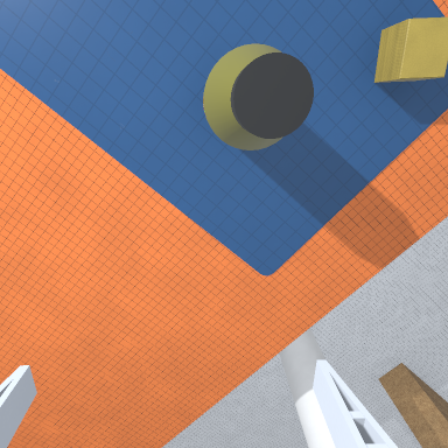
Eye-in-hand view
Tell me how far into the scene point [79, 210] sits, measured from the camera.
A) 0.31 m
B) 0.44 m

A)

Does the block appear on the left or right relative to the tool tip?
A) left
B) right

B)

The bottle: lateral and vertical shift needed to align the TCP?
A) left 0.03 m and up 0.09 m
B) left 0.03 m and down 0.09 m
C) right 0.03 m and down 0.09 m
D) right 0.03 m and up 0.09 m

D)

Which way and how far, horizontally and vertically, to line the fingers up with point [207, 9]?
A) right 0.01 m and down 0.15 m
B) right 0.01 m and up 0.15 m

B)

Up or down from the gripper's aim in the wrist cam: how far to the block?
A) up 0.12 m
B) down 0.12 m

A)

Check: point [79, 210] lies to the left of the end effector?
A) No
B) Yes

B)

